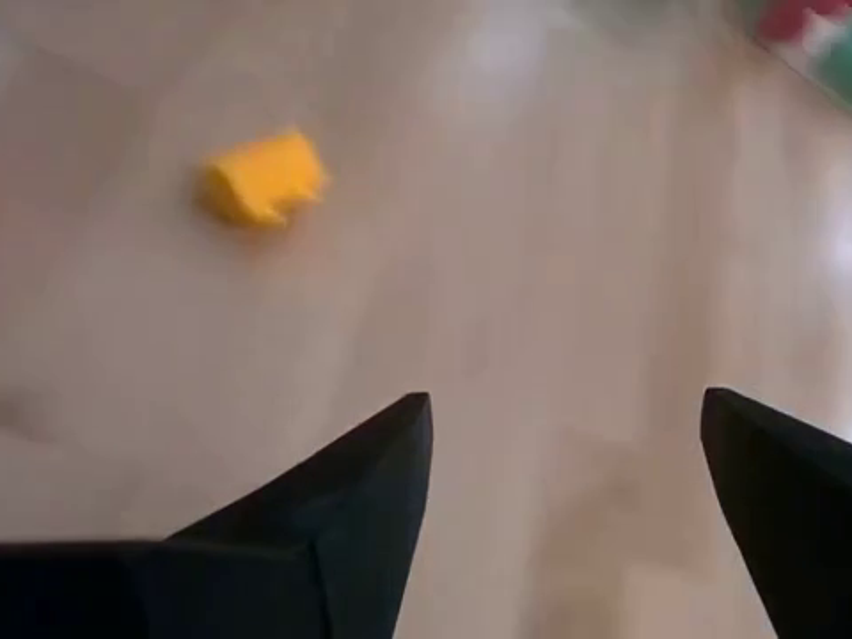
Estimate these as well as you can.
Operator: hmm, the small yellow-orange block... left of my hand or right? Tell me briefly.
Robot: Left, no doubt.
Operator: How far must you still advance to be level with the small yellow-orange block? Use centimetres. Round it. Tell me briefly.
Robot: Close to 11 cm.
